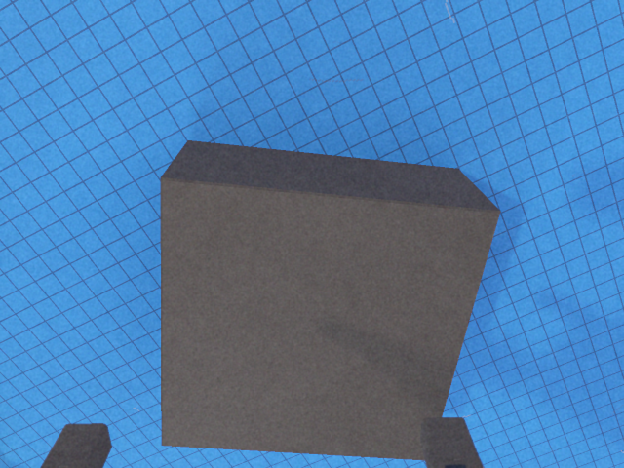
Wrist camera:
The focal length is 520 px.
### The surface at (125, 358) or the surface at (434, 409): which one is farther away from the camera?
The surface at (125, 358)

### The surface at (187, 189) or the surface at (272, 42): which one is farther away from the camera?
The surface at (272, 42)

### The surface at (85, 163) or the surface at (154, 332): which one is farther away from the camera?
The surface at (154, 332)

### In this picture, how far from the camera is the box at (313, 298)?
About 21.0 cm

### What distance is there between the surface at (272, 42) and the box at (313, 298)?
About 11.1 cm

### If I drew a straight line from the surface at (36, 104) to the surface at (125, 358), how long would it be?
About 14.1 cm

### Where along the depth axis is the surface at (36, 104), counting from the camera?
About 23.0 cm

